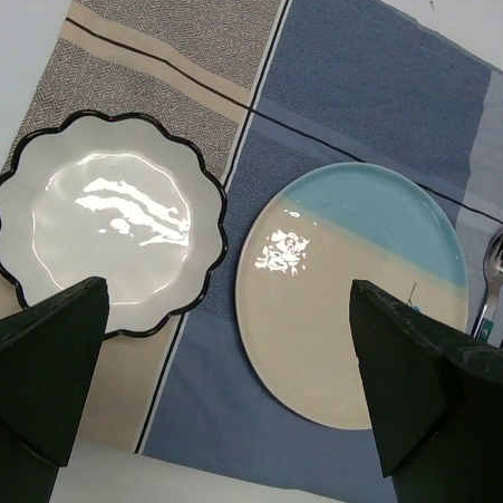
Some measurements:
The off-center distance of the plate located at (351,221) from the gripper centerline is 93 mm to the right.
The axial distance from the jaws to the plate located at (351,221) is 155 mm.
